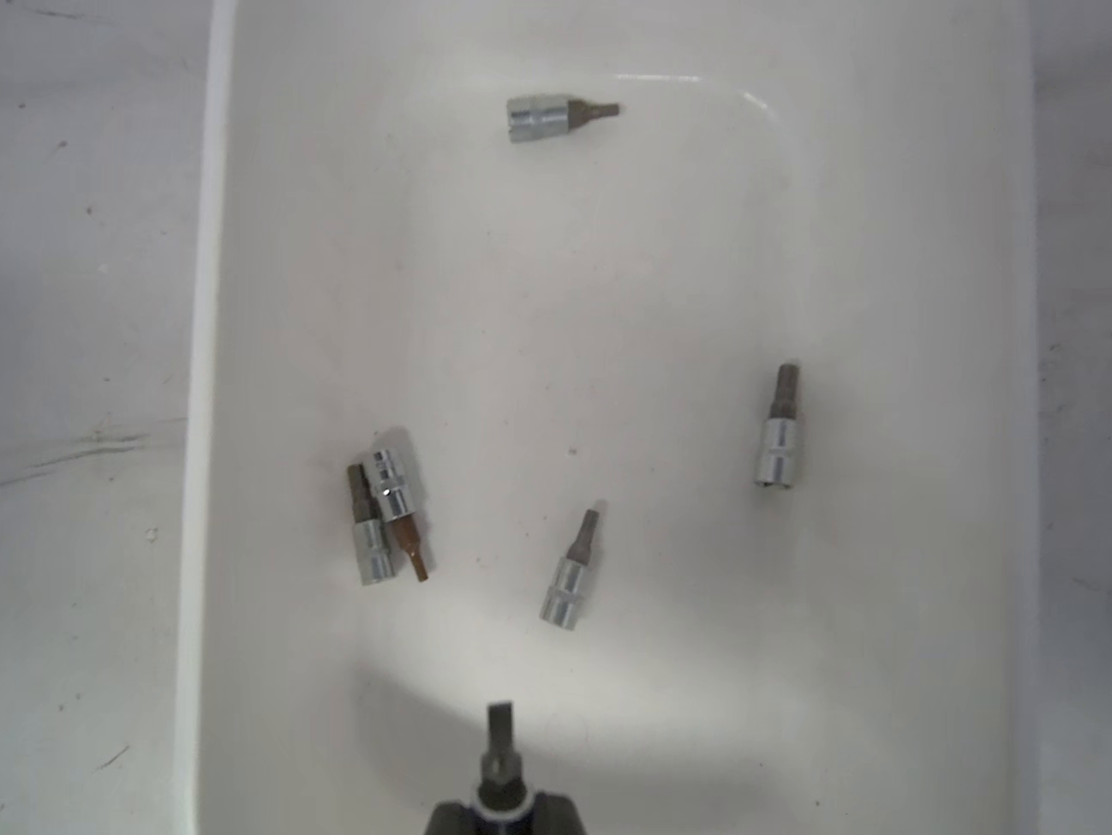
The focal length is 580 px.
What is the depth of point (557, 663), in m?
0.174
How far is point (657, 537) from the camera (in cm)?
17.4
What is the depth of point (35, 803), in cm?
18.4
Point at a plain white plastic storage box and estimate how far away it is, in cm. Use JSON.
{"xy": [550, 305], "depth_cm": 17.8}
